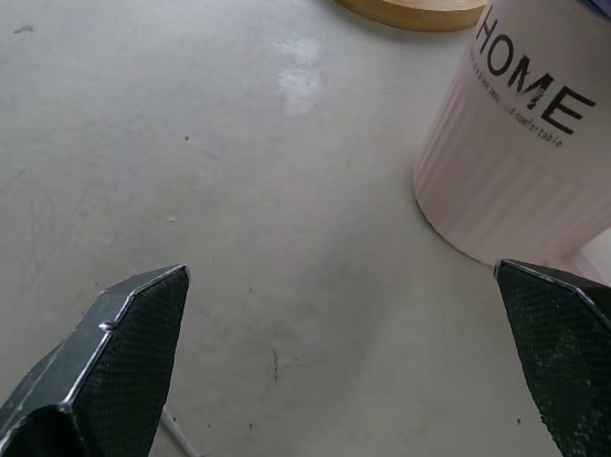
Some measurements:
> Which is farther from the spot the photo was taken from, point (514, 17) or point (322, 123)?
point (322, 123)
> Which is farther from the spot the photo was taken from, point (134, 138) or point (186, 6)?
point (186, 6)
> Which is farther from the spot the photo was taken from, point (266, 246) or point (424, 425)?
point (266, 246)
> How far would I have to move to get from point (266, 246) to point (514, 17) in a straight line? (Unit: cm)
11
> Quick one: depth of point (333, 250)? (Unit: cm)
17
> how far is point (424, 425) from point (322, 123) in real life
(Unit: cm)
14
